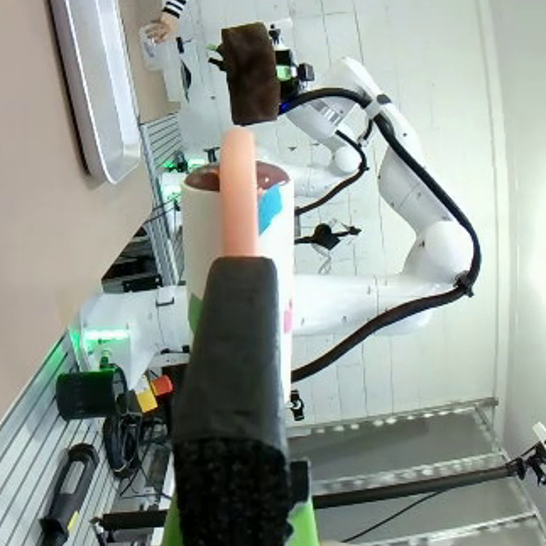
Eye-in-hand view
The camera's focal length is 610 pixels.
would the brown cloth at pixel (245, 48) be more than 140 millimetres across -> Nope
